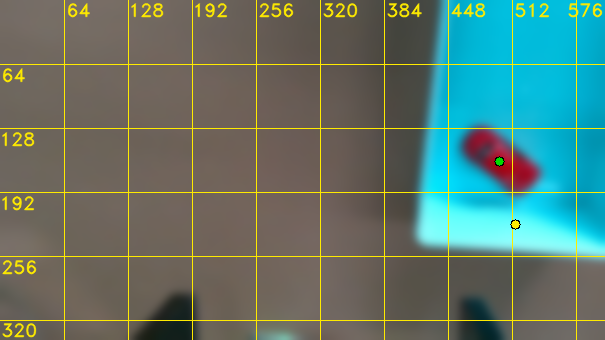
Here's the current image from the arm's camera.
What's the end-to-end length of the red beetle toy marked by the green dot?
roughly 9.8 centimetres
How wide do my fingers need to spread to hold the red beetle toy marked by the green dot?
roughly 4.1 centimetres
